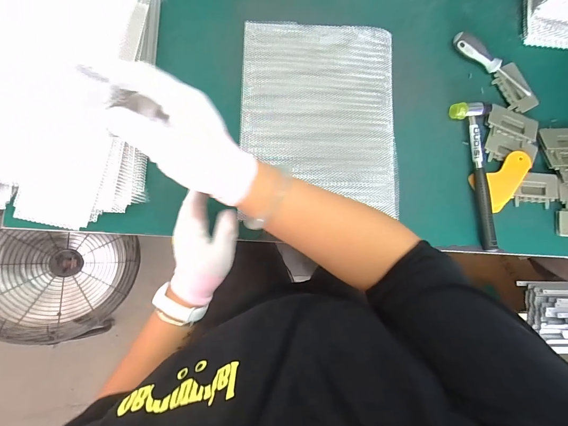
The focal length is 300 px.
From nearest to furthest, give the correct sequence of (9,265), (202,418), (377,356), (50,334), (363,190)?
(202,418) < (377,356) < (363,190) < (9,265) < (50,334)

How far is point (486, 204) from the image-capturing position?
471 mm

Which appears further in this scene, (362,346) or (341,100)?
(341,100)

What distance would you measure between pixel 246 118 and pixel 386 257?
308 mm

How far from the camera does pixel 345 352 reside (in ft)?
0.82

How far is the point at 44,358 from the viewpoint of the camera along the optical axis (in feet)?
4.05

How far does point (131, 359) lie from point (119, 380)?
0.03 m

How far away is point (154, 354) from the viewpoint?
14.57 inches

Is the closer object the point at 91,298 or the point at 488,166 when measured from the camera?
the point at 488,166

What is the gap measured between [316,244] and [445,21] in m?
0.49

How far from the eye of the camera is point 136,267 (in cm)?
103.0

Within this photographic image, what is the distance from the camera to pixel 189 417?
0.22 m

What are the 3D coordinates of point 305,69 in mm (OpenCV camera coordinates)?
(35, -238, 495)

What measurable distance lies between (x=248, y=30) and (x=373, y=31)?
206mm

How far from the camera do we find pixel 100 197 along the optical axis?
41.2cm

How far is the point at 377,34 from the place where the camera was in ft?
1.62

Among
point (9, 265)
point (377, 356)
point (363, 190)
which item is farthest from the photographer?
point (9, 265)

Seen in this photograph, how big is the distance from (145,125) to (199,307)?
23.4 cm

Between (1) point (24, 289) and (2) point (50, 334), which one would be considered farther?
(2) point (50, 334)

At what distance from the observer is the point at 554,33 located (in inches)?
20.07

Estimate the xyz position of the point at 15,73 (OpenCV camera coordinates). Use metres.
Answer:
(-0.370, -0.192, 0.410)

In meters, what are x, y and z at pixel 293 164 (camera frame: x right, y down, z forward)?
(0.015, -0.079, 0.484)

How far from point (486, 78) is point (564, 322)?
507mm
